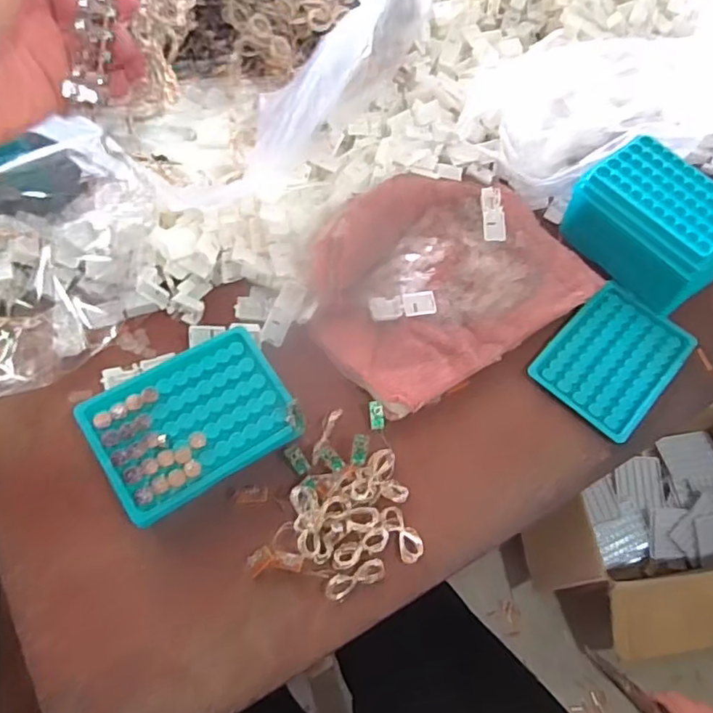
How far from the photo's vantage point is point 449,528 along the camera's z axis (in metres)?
0.415

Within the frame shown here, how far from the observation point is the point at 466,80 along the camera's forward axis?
0.607 meters

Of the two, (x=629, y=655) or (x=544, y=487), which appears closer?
(x=544, y=487)

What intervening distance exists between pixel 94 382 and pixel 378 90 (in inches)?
14.66

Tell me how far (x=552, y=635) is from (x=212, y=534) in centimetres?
88.5

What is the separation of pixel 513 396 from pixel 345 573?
0.194m

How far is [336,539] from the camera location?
1.339 feet

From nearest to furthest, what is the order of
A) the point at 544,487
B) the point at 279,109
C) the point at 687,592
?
the point at 279,109
the point at 544,487
the point at 687,592

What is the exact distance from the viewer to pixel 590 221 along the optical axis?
0.512m

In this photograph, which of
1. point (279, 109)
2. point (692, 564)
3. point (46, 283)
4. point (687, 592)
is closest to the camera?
point (279, 109)

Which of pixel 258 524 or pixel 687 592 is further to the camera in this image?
pixel 687 592

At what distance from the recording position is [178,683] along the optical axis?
374 millimetres

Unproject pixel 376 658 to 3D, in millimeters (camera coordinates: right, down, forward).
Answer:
(23, 314, 595)

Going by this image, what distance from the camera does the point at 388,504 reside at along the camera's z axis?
422 millimetres

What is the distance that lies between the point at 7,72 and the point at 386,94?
37.7 centimetres

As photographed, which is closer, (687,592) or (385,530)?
(385,530)

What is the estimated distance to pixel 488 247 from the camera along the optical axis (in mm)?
529

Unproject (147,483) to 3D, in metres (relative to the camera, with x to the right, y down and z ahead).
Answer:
(-0.140, 0.087, 0.405)

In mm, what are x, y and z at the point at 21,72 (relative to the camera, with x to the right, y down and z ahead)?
(-155, -133, 292)

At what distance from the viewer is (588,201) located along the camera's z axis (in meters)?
0.500

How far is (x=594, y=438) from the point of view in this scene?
450 mm

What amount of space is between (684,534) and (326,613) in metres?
0.940

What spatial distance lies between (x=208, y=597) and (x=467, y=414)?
23.2 cm
